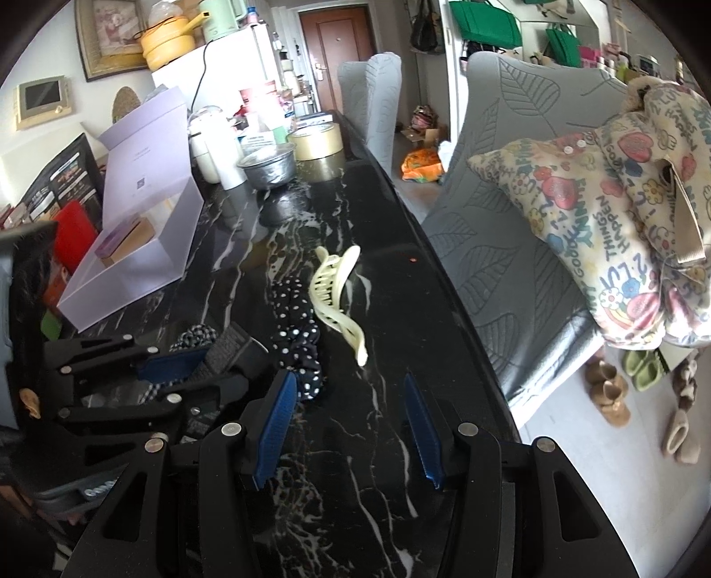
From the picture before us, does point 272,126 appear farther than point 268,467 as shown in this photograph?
Yes

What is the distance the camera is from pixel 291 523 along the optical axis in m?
0.110

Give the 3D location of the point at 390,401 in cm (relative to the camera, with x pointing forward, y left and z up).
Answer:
(15.2, -2.4, -5.7)

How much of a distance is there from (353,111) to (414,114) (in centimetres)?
182.6

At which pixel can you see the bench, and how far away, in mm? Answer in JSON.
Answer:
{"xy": [381, 311], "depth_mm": 196}

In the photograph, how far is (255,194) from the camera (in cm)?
38.6

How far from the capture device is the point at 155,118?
374 mm

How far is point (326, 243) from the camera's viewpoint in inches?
10.30

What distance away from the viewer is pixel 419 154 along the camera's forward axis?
71.08 inches

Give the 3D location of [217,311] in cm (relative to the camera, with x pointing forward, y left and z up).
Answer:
(22.5, 11.7, -0.7)

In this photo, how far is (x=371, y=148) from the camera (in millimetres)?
540

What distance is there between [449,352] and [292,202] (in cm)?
27.5

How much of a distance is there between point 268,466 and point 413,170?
198.8 centimetres

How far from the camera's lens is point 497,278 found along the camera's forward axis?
320mm

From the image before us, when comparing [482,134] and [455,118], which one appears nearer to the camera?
[482,134]

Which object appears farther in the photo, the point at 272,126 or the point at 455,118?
the point at 455,118

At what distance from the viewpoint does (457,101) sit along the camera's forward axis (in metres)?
1.364

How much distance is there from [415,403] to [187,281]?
27.1 centimetres
